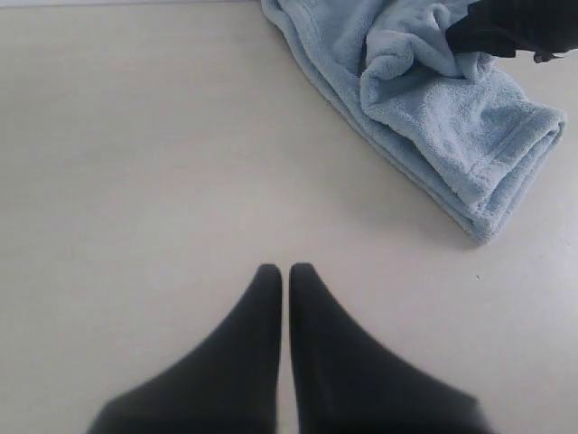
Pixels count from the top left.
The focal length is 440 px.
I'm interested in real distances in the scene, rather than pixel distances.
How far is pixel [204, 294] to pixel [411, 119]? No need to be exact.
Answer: 0.22 m.
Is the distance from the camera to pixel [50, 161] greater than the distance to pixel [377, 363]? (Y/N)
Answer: Y.
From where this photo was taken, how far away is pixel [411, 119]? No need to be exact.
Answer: 0.37 m.
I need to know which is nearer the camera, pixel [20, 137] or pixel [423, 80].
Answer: Pixel [20, 137].
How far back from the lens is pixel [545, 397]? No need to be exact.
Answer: 0.31 m.
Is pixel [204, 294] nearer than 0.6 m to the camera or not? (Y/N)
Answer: Y.
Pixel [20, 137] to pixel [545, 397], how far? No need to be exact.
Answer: 0.41 m.
